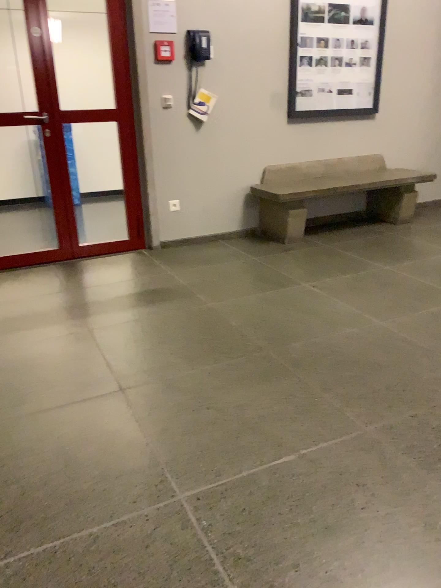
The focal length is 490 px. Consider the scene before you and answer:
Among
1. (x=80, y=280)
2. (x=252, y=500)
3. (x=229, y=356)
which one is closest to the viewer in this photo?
(x=252, y=500)

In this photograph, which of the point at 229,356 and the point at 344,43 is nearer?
the point at 229,356

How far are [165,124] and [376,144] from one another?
7.17 ft

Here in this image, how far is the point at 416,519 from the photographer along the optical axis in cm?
138

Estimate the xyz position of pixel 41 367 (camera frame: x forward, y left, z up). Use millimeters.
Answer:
(2266, 828, -371)

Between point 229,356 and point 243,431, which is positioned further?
point 229,356

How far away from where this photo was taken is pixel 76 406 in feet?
6.41

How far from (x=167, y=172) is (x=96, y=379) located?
2.25 m

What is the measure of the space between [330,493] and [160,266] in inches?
97.0

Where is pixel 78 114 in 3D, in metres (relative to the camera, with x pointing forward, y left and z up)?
(3.61, 1.05, 1.28)

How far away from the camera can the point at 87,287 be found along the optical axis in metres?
3.29

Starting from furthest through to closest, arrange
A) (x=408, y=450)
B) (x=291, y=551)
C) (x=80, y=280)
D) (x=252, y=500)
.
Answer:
(x=80, y=280)
(x=408, y=450)
(x=252, y=500)
(x=291, y=551)

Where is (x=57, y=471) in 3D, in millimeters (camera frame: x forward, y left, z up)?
(1606, 534, -604)

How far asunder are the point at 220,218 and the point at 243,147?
636mm

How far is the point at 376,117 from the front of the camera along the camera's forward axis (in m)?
4.68

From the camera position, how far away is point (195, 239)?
13.9 ft

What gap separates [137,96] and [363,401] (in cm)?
280

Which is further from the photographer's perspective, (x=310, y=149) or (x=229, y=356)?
(x=310, y=149)

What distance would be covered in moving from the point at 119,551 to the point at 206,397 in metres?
0.77

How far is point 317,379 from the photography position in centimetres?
212

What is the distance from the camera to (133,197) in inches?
152

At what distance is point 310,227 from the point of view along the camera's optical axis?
4566 mm

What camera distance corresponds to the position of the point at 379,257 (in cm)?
377
